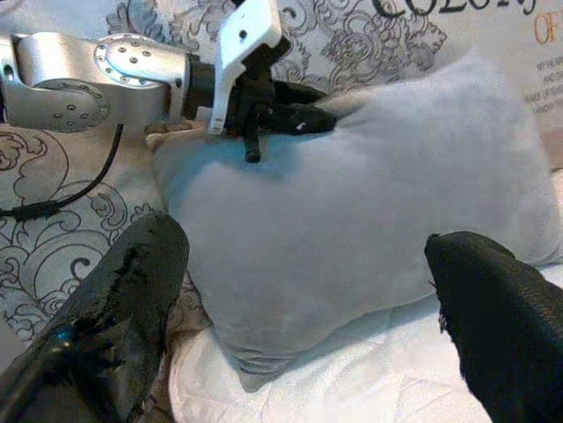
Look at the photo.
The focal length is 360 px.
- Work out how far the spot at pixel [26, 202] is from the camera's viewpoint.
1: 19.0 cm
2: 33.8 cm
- 2: 33.8 cm
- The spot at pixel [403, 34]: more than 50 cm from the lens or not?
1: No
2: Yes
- 1: No
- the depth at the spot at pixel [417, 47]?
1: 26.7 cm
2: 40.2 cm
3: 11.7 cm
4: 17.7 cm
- 2: 40.2 cm
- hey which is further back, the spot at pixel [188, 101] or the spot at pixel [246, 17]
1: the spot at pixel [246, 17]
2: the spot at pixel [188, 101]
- 2: the spot at pixel [188, 101]
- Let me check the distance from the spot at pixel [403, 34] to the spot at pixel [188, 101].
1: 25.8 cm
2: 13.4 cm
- 1: 25.8 cm
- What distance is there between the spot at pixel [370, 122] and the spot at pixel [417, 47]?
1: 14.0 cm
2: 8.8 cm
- 1: 14.0 cm
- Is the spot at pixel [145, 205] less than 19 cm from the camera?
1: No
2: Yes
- 1: No
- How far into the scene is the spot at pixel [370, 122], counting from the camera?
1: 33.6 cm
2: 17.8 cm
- 1: 33.6 cm
